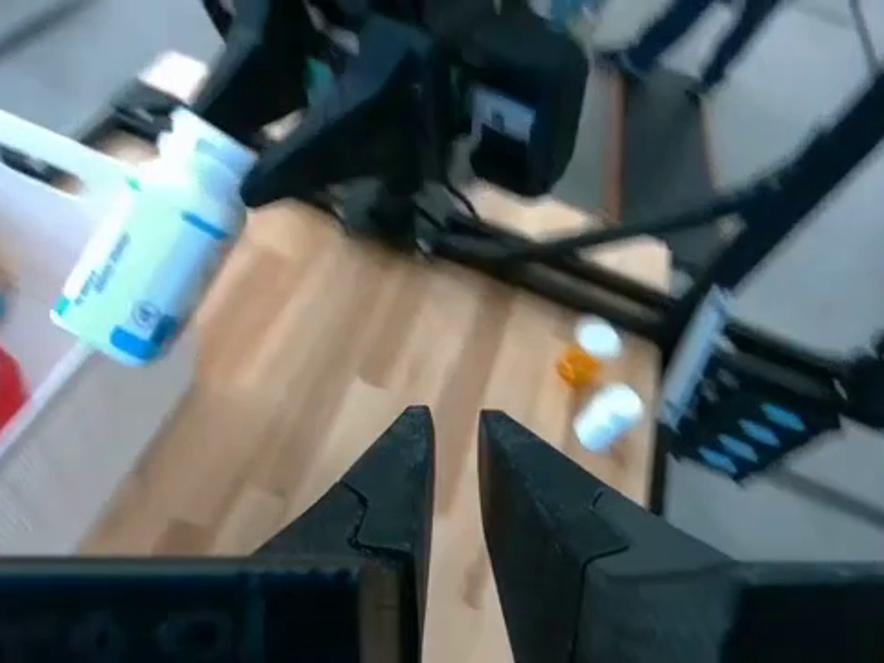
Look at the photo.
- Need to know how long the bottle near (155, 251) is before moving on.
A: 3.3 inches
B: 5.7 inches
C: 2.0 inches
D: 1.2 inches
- A
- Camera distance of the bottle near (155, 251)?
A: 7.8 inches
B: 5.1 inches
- A
